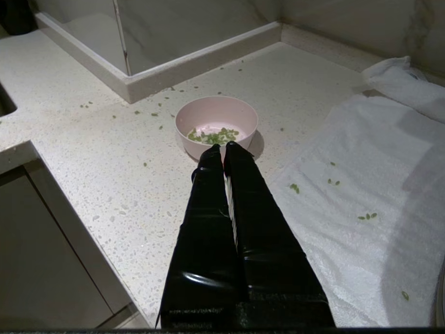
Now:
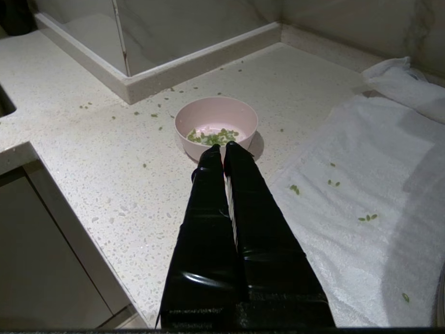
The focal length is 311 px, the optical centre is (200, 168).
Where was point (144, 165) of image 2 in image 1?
[144, 164]
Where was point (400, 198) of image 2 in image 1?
[400, 197]
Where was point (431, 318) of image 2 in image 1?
[431, 316]
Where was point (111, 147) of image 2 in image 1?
[111, 146]
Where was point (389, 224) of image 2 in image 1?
[389, 222]
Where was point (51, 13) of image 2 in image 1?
[51, 13]
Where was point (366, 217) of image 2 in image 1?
[366, 216]
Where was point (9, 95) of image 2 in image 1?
[10, 95]
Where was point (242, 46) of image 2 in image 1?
[242, 45]
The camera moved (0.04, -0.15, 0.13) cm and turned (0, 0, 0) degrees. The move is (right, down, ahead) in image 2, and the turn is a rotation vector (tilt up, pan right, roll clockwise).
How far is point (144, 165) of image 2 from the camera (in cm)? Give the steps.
Same point in image 1: (144, 164)
Lens distortion: small
Corrected for the turn = (144, 164) rotated by (0, 0, 0) degrees = (144, 164)
Parallax in y = 164 − 165 = -1 px, too small to triangulate
Depth ≈ 44.6 cm
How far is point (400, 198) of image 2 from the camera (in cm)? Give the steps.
Same point in image 1: (400, 197)
Lens distortion: small
Corrected for the turn = (400, 197) rotated by (0, 0, 0) degrees = (400, 197)
Parallax in y = 197 − 198 = -1 px, too small to triangulate
Depth ≈ 38.2 cm
